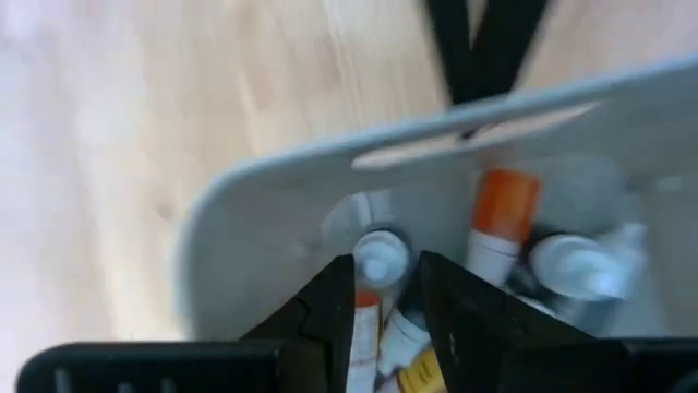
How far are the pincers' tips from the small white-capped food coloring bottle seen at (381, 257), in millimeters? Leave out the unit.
13
